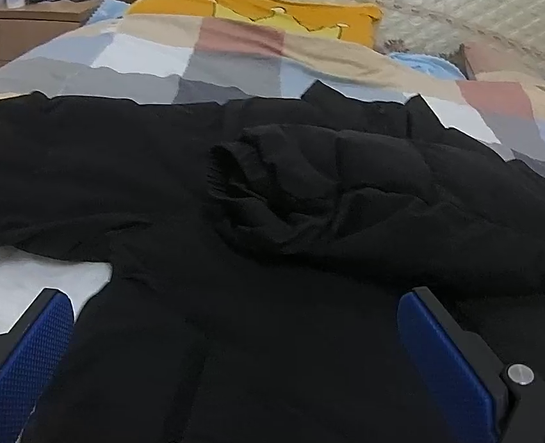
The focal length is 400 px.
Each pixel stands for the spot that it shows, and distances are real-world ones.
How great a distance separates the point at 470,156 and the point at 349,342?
22.4cm

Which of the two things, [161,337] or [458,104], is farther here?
[458,104]

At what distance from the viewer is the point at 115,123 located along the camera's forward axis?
375 millimetres

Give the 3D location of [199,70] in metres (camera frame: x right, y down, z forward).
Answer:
(-0.130, -0.272, 0.669)

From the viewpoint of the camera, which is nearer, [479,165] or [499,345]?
[499,345]

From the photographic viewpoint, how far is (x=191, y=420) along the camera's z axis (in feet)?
0.67

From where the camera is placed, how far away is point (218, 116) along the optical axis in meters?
0.47

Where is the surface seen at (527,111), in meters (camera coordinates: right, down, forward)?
(0.620, -0.242, 0.777)

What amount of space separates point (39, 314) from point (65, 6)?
1134 millimetres

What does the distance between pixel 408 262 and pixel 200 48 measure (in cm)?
64.2

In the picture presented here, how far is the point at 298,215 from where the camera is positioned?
0.31 meters

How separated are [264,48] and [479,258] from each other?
63.1 centimetres

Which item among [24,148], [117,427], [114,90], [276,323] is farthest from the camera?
[114,90]

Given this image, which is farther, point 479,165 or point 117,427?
point 479,165

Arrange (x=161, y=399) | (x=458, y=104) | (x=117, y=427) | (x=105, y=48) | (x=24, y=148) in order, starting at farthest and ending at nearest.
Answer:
(x=458, y=104)
(x=105, y=48)
(x=24, y=148)
(x=161, y=399)
(x=117, y=427)

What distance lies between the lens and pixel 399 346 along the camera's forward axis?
0.27 m

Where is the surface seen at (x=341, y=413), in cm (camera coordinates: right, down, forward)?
(4.4, 11.8, 22.0)

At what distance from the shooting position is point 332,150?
1.045 ft

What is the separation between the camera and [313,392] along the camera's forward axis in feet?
0.76

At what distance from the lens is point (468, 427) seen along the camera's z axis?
2.84 inches

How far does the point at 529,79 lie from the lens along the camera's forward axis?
840mm

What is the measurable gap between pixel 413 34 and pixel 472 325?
997 mm

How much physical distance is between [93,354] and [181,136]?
0.26 metres
